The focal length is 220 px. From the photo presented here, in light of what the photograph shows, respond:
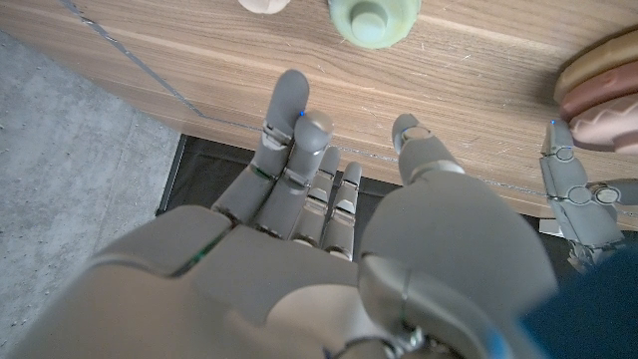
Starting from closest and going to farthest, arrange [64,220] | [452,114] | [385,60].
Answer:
[385,60] → [452,114] → [64,220]

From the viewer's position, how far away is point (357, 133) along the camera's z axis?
1.378 ft

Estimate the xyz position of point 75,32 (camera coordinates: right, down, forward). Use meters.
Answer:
(-0.339, -0.197, 0.306)

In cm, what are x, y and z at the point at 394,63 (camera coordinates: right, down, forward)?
(7.2, -11.5, 22.4)

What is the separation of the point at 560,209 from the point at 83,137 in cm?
81.9

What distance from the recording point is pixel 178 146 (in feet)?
2.635

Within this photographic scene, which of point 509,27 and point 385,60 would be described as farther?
point 385,60

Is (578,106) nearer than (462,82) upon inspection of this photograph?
Yes

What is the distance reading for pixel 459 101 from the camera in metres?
0.256

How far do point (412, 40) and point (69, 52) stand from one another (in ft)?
1.749

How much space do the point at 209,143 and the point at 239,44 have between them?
2.056 ft

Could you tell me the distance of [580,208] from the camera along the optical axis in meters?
0.188

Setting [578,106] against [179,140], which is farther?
[179,140]

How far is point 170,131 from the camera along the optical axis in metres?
0.759

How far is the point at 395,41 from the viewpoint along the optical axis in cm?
17.3

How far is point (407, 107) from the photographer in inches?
11.55

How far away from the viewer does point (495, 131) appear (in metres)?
0.301

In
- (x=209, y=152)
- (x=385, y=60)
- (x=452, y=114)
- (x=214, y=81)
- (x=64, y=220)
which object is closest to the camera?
(x=385, y=60)

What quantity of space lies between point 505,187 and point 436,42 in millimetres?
498

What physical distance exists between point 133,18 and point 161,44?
1.45 inches

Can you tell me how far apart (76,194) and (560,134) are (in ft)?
2.754

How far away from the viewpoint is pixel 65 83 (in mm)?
447

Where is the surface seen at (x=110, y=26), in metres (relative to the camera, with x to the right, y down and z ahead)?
(-0.261, -0.183, 0.274)
